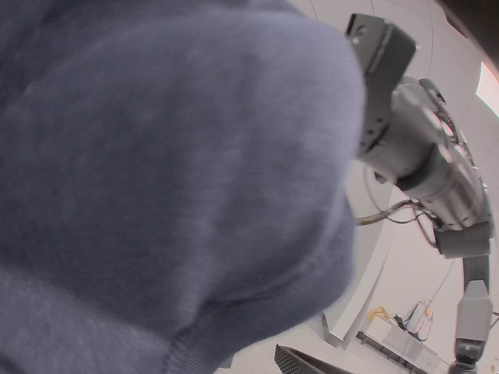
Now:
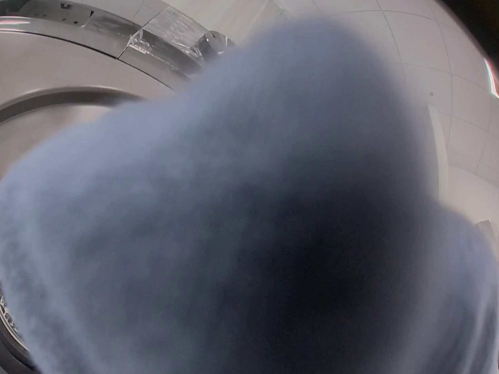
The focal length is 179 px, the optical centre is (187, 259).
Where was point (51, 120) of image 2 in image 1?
out of view
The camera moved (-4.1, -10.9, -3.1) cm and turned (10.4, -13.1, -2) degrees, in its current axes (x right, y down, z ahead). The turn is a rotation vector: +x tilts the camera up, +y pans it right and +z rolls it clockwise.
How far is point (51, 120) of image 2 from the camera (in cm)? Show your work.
Same point in image 1: out of view, so can't triangulate
Estimated depth ≈ 9.5 cm
